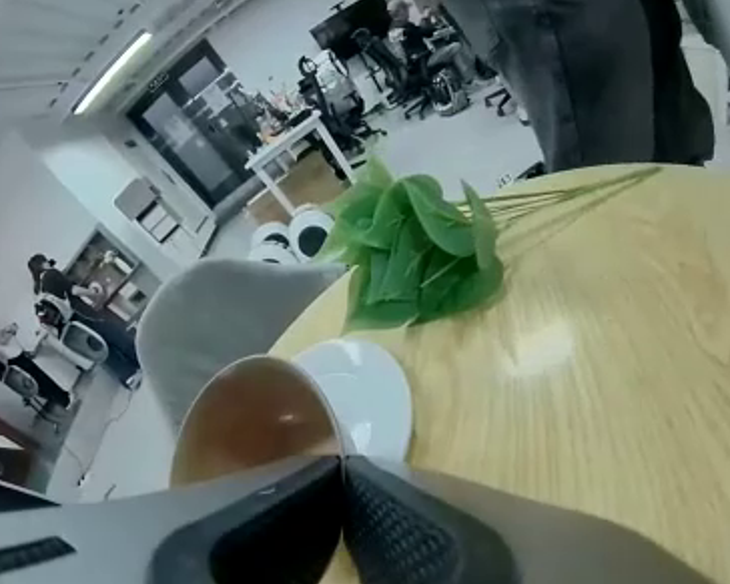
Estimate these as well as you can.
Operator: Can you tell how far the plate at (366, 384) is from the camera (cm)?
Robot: 21.8 cm.
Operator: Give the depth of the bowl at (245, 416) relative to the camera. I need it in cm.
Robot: 12.6 cm.
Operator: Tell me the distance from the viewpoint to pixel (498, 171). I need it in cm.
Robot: 169.6 cm.
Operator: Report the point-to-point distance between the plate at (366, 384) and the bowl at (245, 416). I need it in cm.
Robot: 10.8 cm.
